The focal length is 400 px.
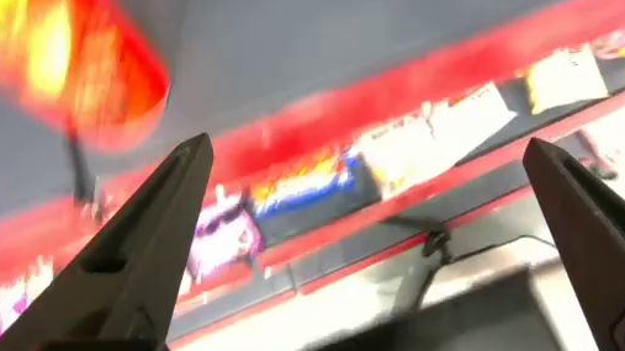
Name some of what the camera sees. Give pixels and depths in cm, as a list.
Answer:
- red can (57, 38): 18.2 cm

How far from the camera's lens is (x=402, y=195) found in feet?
2.14

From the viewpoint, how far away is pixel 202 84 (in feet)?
0.88

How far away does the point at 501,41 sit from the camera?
25.9 centimetres

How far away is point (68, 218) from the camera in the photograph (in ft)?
0.85

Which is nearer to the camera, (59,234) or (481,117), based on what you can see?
(59,234)

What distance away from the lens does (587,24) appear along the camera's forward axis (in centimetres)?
26.9

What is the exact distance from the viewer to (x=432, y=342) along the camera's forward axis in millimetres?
305

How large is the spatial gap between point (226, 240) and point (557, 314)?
0.46 m

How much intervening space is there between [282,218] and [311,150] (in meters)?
0.38

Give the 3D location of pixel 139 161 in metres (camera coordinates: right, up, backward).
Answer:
(-0.105, 0.008, -0.256)

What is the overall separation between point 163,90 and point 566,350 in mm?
340

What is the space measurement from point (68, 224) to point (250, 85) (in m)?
0.14

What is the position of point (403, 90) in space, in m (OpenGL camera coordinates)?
(0.060, 0.055, -0.261)

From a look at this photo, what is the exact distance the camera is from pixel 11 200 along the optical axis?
25.7cm

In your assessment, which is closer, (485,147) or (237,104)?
(237,104)

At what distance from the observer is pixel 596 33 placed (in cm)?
27.9

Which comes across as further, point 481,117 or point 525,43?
point 481,117
